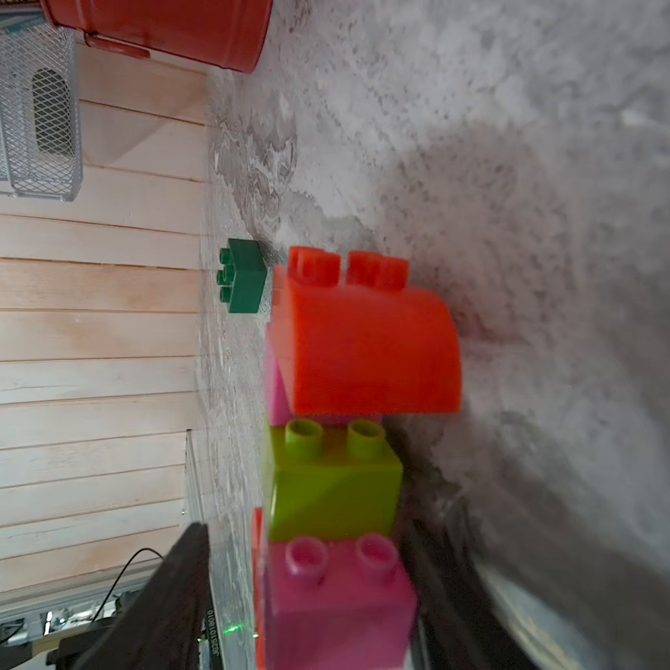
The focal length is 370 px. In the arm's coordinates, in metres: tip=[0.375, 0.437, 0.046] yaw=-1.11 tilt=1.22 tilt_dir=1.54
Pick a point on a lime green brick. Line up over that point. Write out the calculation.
Lime green brick: pixel (330, 482)
Spot straight below the gripper: (405, 522)
Offset right in the image ≈ 0.016 m, ignoring height (the point only appears left of the landing spot because of the viewpoint)
Offset up in the image ≈ 0.020 m
Image right, in the arm's axes = (cos(yaw), sin(yaw)) = (cos(-1.11), sin(-1.11)) = (0.445, -0.896)
Image up, in the arm's axes = (-sin(yaw), cos(yaw)) = (0.896, 0.445)
Move = offset right × image right + offset up × image up = 0.016 × (0.445, -0.896) + 0.020 × (0.896, 0.445) = (0.025, -0.005) m
Goal = tip + move = (0.375, 0.437) + (0.025, -0.005) = (0.400, 0.432) m
Distance to move = √(0.025² + (-0.005)²) = 0.025 m
Already lined up (within 0.02 m)? 0.025 ≥ 0.02, so no
